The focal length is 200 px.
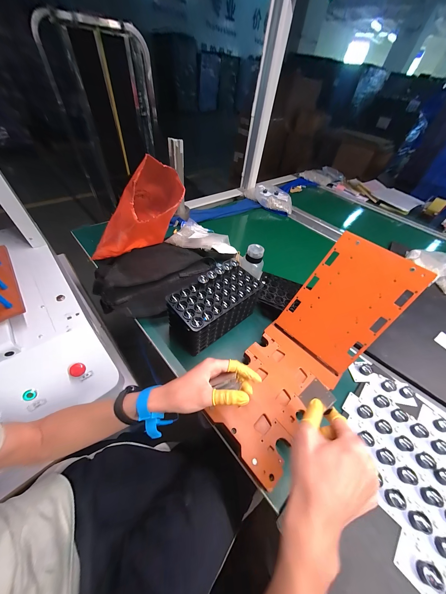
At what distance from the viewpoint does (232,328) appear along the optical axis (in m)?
0.475

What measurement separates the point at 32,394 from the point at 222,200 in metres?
0.953

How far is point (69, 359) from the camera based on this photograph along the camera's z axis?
1.446 feet

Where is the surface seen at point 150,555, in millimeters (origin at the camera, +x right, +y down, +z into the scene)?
(-121, 431, 327)

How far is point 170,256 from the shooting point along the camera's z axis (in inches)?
21.74

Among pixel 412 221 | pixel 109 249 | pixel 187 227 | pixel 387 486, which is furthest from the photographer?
pixel 412 221

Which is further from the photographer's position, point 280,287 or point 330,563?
point 280,287

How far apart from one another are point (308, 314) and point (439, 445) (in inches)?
12.24

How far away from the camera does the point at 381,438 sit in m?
0.351

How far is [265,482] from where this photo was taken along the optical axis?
0.280 meters

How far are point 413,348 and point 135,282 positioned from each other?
70.4 cm

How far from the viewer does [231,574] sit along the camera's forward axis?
1.304ft

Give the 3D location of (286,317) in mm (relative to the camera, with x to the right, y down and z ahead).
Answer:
(141, 47, 437)

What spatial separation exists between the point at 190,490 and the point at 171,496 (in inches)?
1.42

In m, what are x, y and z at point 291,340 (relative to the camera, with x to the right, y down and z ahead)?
(0.151, 0.096, 0.430)

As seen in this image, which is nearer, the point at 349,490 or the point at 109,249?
the point at 349,490

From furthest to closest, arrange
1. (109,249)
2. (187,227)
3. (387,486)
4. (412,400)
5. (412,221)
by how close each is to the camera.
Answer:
(412,221)
(187,227)
(109,249)
(412,400)
(387,486)

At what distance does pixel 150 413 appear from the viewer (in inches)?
11.02

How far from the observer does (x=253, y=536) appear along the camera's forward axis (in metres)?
0.431

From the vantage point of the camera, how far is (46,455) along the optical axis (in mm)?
310

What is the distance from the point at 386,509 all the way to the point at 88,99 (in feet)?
8.345

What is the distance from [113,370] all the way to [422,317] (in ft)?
2.677

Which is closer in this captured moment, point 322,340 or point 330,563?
point 330,563
